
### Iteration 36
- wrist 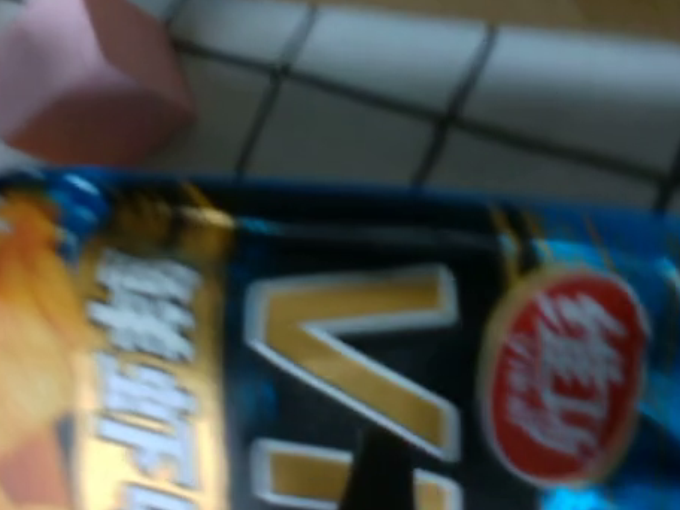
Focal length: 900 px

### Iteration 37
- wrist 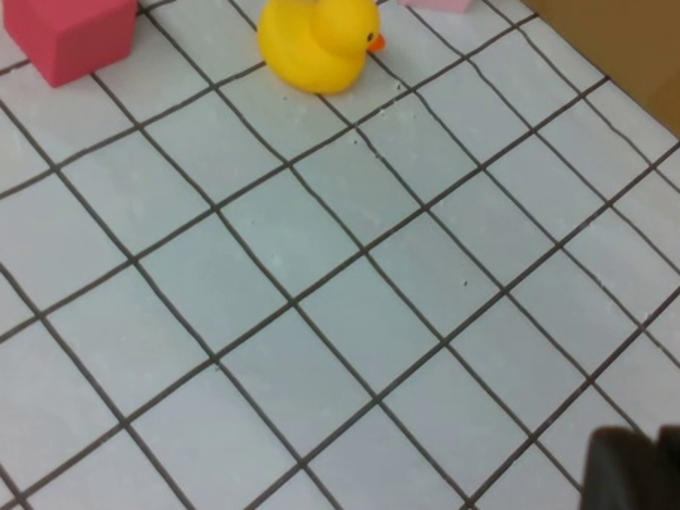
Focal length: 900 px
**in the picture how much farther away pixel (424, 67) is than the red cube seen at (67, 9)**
Approx. 92 millimetres

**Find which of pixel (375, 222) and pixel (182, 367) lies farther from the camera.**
Pixel (375, 222)

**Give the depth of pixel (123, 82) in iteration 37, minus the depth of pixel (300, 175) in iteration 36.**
153 millimetres

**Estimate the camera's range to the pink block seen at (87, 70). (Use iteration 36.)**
Approx. 207 millimetres

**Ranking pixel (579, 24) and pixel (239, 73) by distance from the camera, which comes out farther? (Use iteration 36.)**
Pixel (239, 73)

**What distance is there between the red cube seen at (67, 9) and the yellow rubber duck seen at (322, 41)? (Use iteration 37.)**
Approx. 104 millimetres

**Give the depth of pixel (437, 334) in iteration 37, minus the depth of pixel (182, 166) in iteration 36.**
125 millimetres

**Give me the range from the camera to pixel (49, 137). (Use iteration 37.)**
Approx. 343 millimetres

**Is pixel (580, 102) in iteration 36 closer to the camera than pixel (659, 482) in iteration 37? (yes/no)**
No

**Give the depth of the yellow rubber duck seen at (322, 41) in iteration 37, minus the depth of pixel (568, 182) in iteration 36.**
196 millimetres

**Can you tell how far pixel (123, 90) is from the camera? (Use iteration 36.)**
Approx. 214 millimetres

